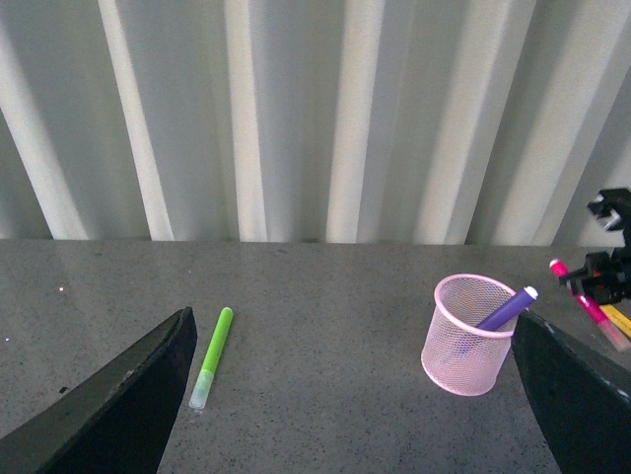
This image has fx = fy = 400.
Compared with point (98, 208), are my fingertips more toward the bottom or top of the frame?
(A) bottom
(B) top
(A)
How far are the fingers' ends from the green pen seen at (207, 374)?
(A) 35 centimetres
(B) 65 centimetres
(A)
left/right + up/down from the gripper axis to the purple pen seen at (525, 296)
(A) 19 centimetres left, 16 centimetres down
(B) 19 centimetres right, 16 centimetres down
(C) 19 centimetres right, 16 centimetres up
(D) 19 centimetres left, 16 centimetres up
(B)
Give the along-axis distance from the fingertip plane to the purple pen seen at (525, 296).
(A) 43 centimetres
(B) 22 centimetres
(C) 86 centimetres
(B)
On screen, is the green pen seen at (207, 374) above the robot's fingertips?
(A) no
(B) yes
(A)
